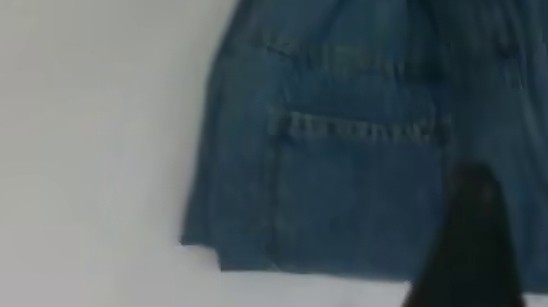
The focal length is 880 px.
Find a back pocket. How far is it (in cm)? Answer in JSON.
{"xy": [356, 185], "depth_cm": 53.8}
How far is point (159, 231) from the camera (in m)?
0.565
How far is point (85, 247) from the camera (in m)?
0.561
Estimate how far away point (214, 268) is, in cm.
55.9
